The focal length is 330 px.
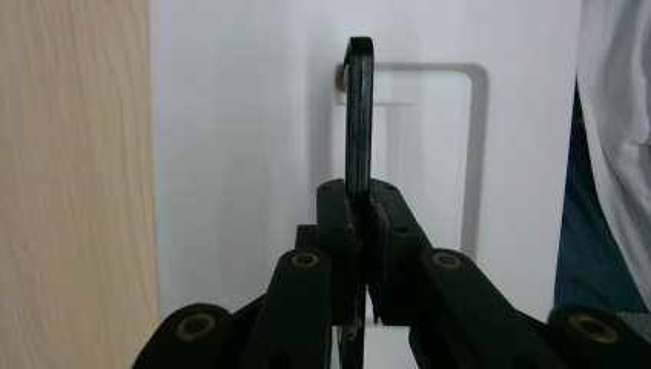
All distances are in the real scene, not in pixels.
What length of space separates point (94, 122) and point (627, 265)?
52.7 cm

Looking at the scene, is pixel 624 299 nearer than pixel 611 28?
No

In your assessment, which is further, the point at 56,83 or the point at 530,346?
the point at 56,83

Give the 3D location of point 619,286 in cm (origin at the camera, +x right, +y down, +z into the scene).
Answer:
(29.0, 10.1, 32.7)

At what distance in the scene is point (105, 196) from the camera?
0.314 meters

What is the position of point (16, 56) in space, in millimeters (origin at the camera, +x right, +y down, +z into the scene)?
(-286, -119, 306)

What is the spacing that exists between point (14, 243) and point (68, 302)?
7.9cm

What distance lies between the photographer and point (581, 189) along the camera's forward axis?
1.050ft

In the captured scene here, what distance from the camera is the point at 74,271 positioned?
0.327 metres

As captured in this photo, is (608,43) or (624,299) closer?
(608,43)

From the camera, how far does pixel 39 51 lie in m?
0.303

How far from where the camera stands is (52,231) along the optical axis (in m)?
0.324

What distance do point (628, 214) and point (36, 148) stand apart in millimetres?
561

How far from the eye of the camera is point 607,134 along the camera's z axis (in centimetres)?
29.6

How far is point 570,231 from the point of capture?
321mm

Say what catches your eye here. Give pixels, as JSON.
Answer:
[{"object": "box lid", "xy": [246, 139]}, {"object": "black handle", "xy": [358, 116]}]

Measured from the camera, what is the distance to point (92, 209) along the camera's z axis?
0.317 m

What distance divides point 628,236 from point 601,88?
142 mm
